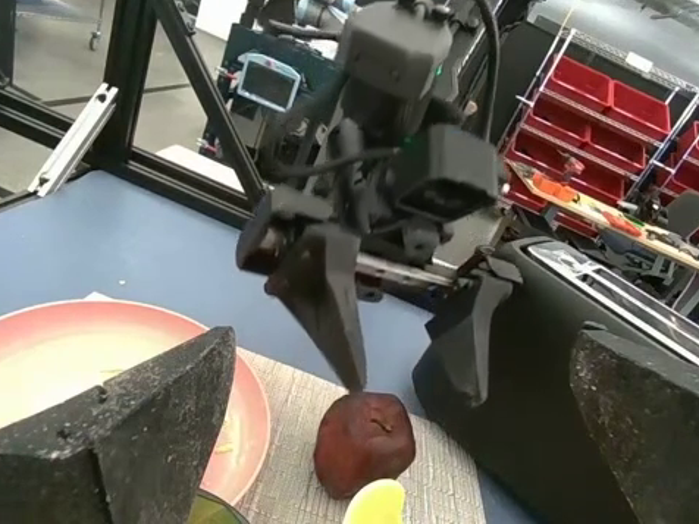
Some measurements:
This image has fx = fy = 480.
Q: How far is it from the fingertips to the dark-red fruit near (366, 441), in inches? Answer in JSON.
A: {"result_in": 8.0}
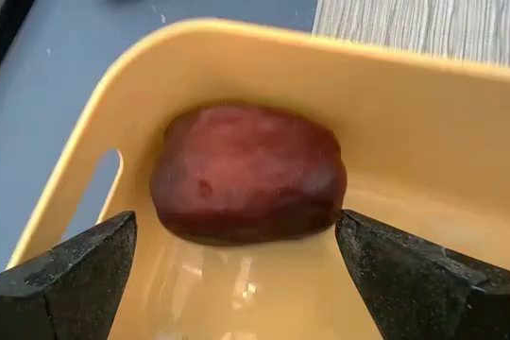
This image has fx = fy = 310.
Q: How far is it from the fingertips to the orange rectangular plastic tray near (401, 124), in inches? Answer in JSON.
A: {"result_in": 2.6}
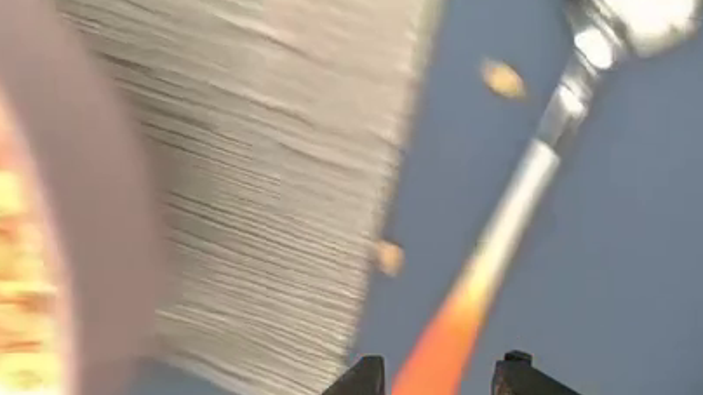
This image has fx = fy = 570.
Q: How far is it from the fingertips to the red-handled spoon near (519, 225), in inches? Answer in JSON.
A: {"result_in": 3.0}
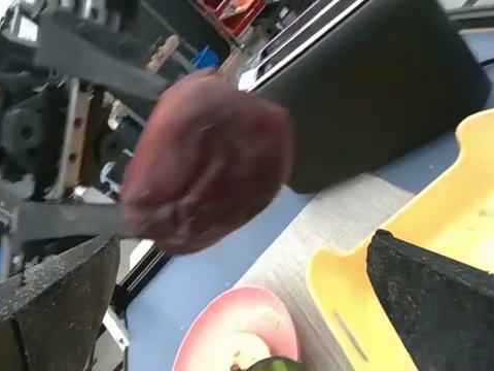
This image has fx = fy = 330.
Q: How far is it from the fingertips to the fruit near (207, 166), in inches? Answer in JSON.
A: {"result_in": 1.1}
